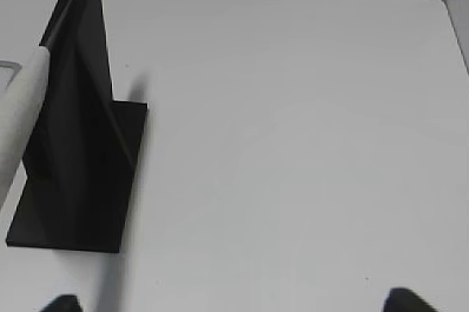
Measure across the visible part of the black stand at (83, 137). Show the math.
True size ≈ 16.8 cm
Endpoints: (63, 249), (103, 29)
Apparent size = √((103 − 63)² + (249 − 29)²) = 224 px
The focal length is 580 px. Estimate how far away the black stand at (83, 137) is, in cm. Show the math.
Distance from the camera = focal length × true size / apparent size = 580 × 16.8 / 224 = 43.5 cm
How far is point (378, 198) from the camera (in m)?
0.457
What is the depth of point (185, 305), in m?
0.386
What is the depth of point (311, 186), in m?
0.459
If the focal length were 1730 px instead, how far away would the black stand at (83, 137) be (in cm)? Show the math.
Distance from the camera = focal length × true size / apparent size = 1730 × 16.8 / 224 = 129.8 cm
